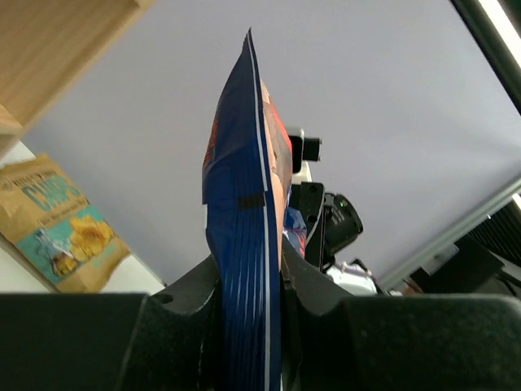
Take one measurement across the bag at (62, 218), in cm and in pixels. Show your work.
Actual size ≈ 15.2 cm
Edges: (23, 254), (85, 198)
Size in the image = sqrt((85 - 23)^2 + (254 - 198)^2) = 84 px
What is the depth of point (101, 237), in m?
0.608
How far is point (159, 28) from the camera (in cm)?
72.5
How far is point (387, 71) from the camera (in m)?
0.753
